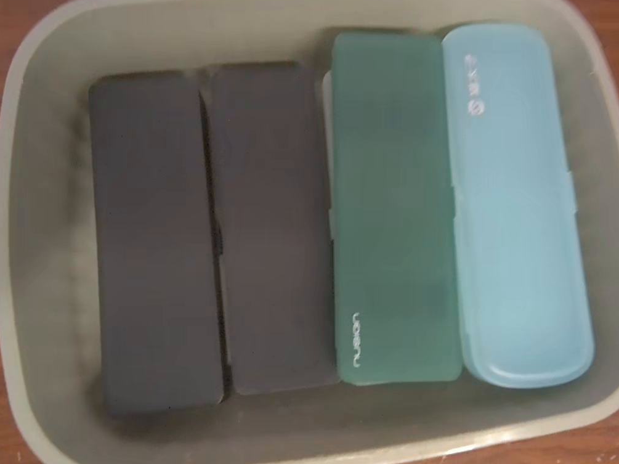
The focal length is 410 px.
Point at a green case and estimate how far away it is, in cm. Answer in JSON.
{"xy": [392, 161], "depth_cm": 25.2}
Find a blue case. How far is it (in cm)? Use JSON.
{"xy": [523, 284], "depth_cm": 25.2}
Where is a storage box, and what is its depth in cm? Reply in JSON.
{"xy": [338, 428], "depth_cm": 24.7}
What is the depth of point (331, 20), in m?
0.27
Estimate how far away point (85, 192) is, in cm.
26.8
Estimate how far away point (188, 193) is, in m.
0.26
